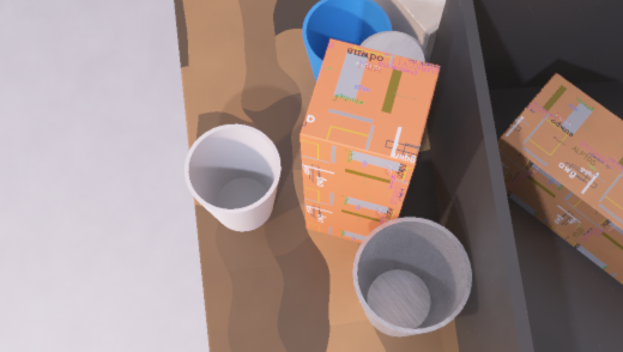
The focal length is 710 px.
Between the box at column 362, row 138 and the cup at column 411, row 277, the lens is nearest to the box.
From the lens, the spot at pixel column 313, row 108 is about 42.7 cm away.
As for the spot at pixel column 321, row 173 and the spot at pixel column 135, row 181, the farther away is the spot at pixel column 135, row 181.
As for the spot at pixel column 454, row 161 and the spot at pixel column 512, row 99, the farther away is the spot at pixel column 512, row 99.
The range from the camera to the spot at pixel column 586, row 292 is 56.9 cm.
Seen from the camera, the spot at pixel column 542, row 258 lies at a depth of 58.0 cm.
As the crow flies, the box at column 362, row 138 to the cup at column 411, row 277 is 19.4 cm.
